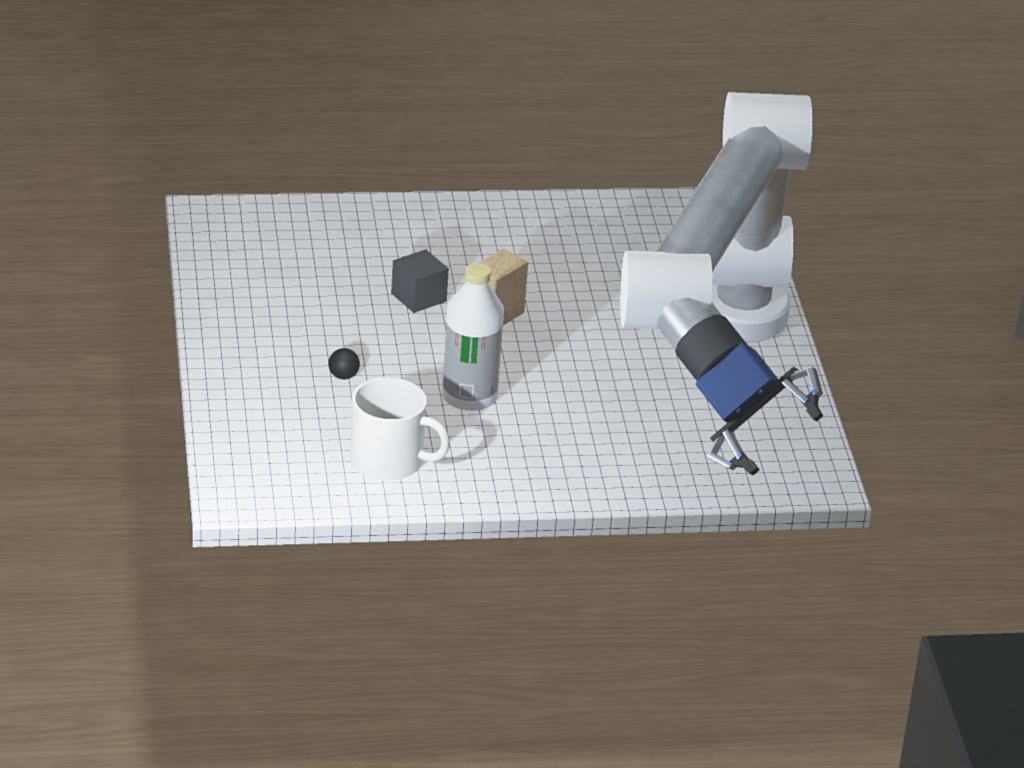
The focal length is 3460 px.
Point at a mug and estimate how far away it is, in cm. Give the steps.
Location: (391, 429)
Edge pixels: (400, 379), (400, 478)
Size in pixels = 478 - 379 = 99 px
Real size ≈ 12.1 cm
Distance from the camera = focal length * real size / size in pixels = 3460 * 12.1 / 99 = 422.9 cm
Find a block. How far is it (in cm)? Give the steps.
Location: (419, 281)
Edge pixels: (391, 290), (448, 271)
Size in pixels = sqrt((448 - 391)^2 + (290 - 271)^2) = 60 px
Real size ≈ 8.0 cm
Distance from the camera = focal length * real size / size in pixels = 3460 * 8.0 / 60 = 461.3 cm
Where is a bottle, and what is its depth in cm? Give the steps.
Location: (473, 343)
Edge pixels: (446, 334), (501, 338)
Size in pixels = sqrt((501 - 446)^2 + (338 - 334)^2) = 55 px
Real size ≈ 6.7 cm
Distance from the camera = focal length * real size / size in pixels = 3460 * 6.7 / 55 = 421.5 cm
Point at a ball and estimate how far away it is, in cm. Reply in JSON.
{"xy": [344, 363], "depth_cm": 428.2}
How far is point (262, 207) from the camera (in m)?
4.618
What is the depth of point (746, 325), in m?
4.411
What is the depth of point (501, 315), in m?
4.215
